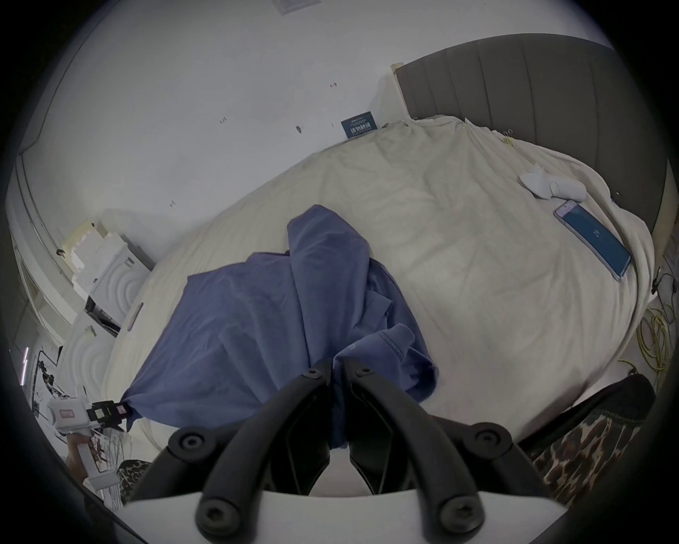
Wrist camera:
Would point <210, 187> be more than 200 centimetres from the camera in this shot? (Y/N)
N
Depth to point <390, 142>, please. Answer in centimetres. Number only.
70.4
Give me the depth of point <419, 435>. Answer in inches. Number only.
1.7
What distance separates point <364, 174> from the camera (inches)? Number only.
22.1
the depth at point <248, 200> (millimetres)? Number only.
1067
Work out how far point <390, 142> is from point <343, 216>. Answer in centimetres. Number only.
52.4
